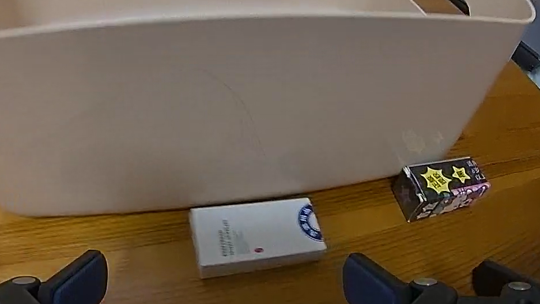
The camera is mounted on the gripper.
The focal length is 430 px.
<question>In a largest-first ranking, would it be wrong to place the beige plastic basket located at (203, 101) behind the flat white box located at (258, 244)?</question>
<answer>yes</answer>
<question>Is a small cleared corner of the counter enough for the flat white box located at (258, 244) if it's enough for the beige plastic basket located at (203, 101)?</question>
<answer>yes</answer>
